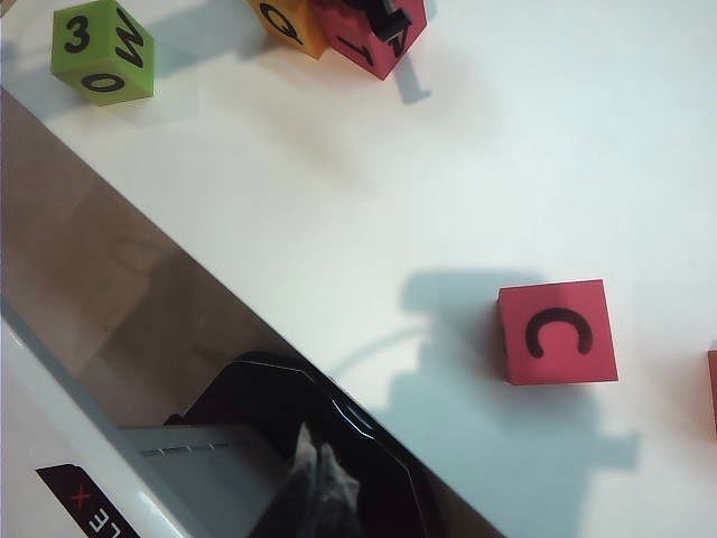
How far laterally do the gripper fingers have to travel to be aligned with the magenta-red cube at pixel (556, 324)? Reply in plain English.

Centering the tool tip on the magenta-red cube at pixel (556, 324) calls for a sideways translation of 10.4 cm to the right.

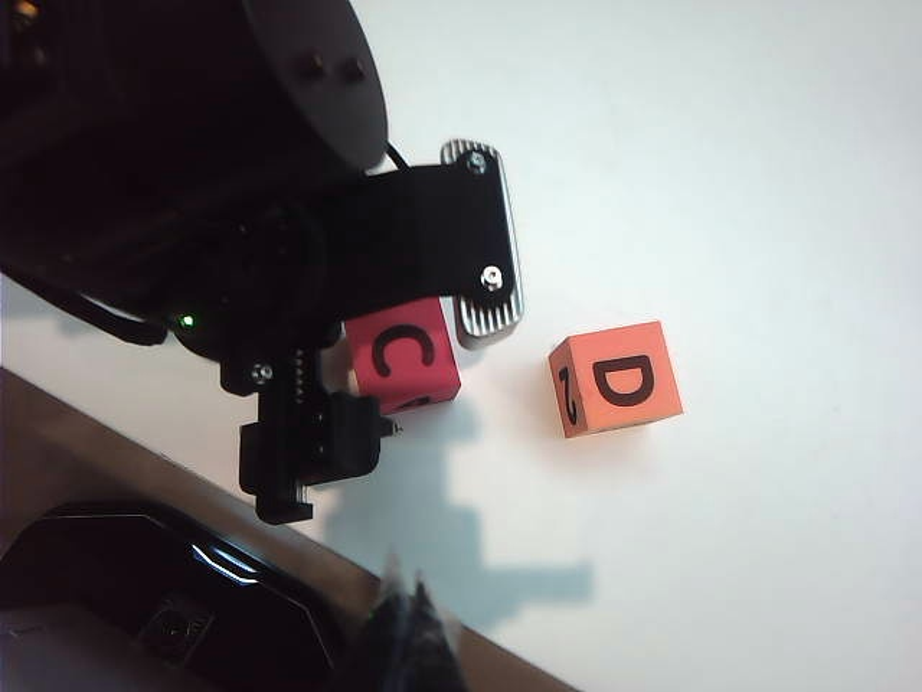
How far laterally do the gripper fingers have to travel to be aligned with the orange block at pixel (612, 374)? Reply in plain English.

Centering the tool tip on the orange block at pixel (612, 374) calls for a sideways translation of 7.9 cm to the right.

